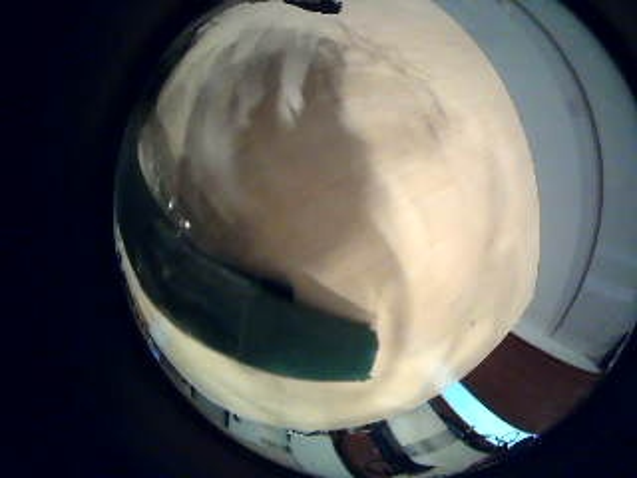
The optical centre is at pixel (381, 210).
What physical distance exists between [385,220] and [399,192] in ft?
0.049

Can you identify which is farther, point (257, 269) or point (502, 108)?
point (502, 108)

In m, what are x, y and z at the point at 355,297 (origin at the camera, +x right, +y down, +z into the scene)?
(-0.014, 0.044, 0.068)

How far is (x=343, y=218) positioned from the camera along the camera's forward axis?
0.211ft

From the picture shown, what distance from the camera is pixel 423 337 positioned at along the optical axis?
8.5 cm

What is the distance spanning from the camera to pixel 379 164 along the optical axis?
0.222ft

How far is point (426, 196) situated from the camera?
7.7 cm

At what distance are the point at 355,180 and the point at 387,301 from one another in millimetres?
65

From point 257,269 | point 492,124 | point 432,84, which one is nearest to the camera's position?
point 257,269

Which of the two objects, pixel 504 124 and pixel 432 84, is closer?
pixel 432 84

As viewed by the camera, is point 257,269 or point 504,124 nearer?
point 257,269

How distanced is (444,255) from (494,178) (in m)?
0.072

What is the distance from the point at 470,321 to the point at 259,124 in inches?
7.92

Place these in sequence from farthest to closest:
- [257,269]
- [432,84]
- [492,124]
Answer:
[492,124] → [432,84] → [257,269]

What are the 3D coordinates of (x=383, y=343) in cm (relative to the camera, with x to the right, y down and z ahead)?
(0.0, 8.5, 7.5)

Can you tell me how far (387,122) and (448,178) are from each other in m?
0.046

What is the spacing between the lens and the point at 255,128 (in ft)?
0.159

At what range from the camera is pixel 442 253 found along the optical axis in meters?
0.083

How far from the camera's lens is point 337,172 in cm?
6.2

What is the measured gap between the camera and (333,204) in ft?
0.205

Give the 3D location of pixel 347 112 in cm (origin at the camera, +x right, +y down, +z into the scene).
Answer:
(-1.7, -4.6, 6.1)

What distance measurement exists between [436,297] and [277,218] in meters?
0.100

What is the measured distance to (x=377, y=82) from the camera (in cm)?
6.4
